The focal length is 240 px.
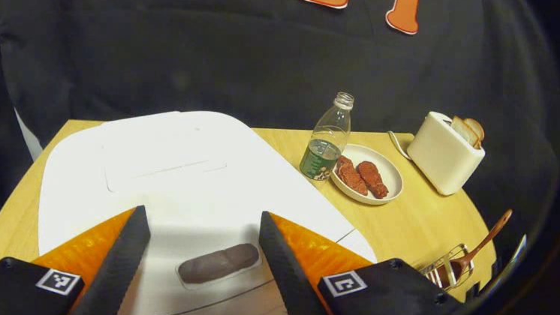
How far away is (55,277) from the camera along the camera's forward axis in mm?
49

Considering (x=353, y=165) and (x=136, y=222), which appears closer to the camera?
(x=136, y=222)

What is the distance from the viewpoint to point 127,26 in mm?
413

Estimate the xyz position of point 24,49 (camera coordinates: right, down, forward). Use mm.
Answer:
(-739, -362, 331)

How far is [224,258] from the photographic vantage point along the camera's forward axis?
0.145 meters

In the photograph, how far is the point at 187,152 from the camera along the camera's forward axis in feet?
0.699

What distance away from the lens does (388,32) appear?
0.592 m

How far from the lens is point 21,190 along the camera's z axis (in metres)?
0.259

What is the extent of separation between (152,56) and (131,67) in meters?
0.071

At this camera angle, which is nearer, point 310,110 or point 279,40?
point 279,40

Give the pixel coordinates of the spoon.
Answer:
(482, 244)

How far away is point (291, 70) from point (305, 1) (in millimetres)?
215

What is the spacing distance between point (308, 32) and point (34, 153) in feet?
3.636

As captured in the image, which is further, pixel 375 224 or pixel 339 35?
pixel 339 35

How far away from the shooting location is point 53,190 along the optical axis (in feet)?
0.422

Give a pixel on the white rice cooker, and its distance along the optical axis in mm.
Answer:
(173, 169), 192 mm

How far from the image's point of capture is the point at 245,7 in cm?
46.3

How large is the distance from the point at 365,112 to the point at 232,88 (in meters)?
0.460

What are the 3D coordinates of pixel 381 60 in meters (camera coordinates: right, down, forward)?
(0.345, -0.316, 0.655)
